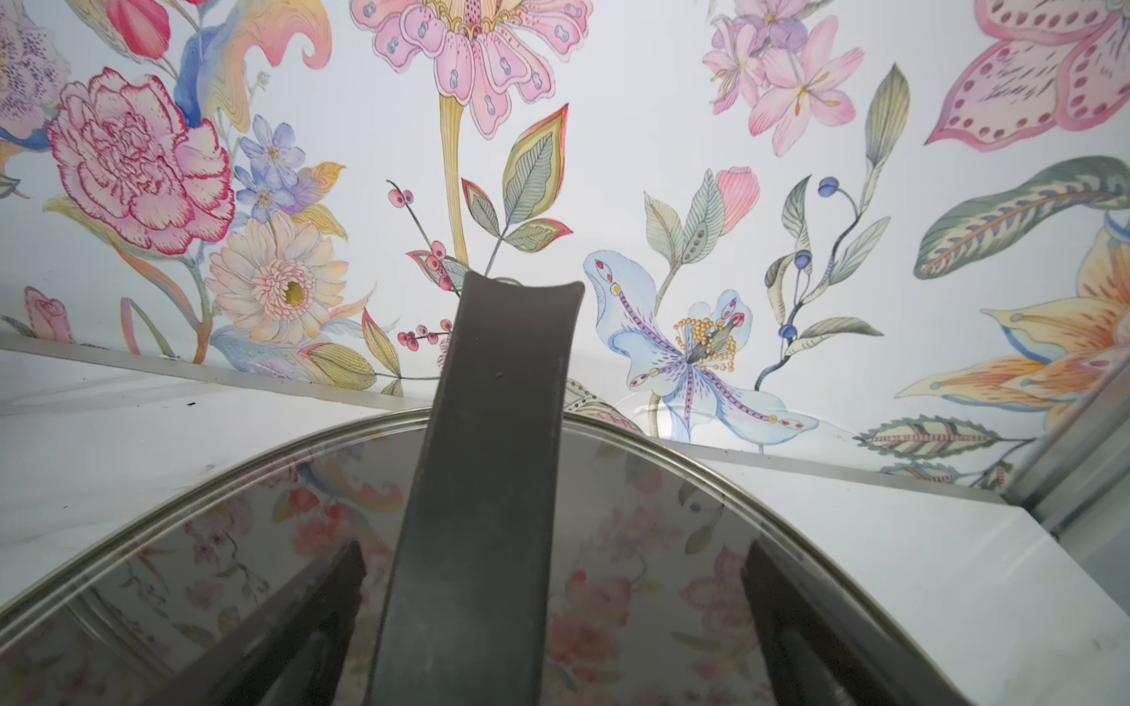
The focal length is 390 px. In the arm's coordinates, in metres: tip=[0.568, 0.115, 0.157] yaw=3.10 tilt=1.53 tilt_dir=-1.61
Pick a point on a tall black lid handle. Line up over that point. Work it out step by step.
Tall black lid handle: at (489, 458)
Where the gripper would land: (554, 563)
Offset right in the picture ≈ -0.016 m
Offset up in the picture ≈ 0.004 m
Picture right, in the arm's axes = (cos(yaw), sin(yaw)) = (cos(3.10), sin(3.10)) = (-0.999, 0.042)
Picture up, in the arm's axes = (-sin(yaw), cos(yaw)) = (-0.042, -0.999)
Move = offset right × picture right + offset up × picture up = -0.016 × (-0.999, 0.042) + 0.004 × (-0.042, -0.999) = (0.016, -0.005) m
Target = tip + move = (0.568, 0.115) + (0.016, -0.005) = (0.584, 0.110) m
Distance to move = √(0.016² + (-0.005)²) = 0.017 m
Lined up already (within 0.02 m)? 0.017 < 0.02, so yes
